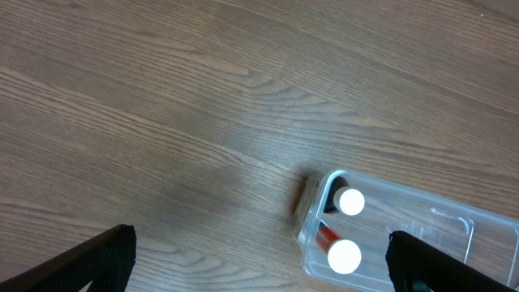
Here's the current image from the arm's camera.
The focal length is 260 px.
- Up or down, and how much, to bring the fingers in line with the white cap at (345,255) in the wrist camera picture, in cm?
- down by 14.3 centimetres
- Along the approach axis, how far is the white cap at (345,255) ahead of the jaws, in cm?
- 11.9 centimetres
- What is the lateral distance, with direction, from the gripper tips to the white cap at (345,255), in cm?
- right by 8.6 centimetres
